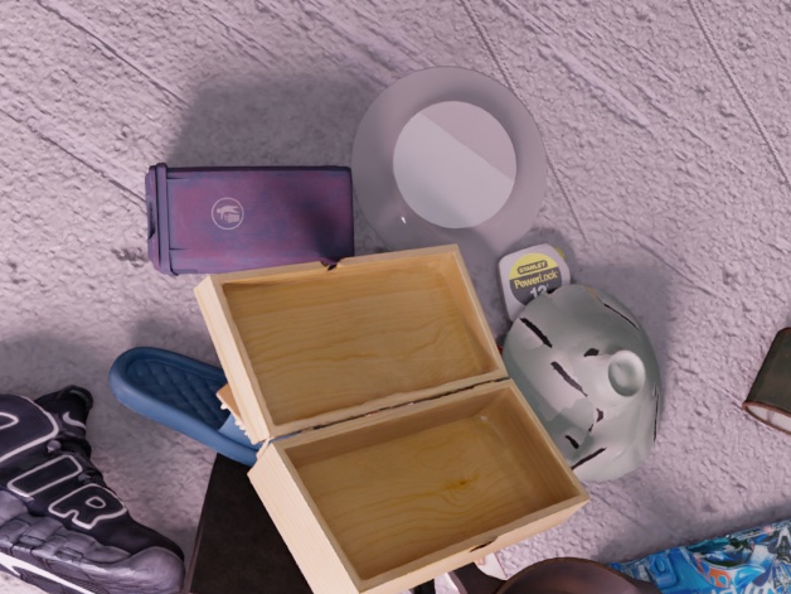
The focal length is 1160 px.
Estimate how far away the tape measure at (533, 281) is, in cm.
101.5
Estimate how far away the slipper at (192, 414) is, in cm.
92.7
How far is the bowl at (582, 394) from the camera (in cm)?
98.3
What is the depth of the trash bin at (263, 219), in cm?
92.7
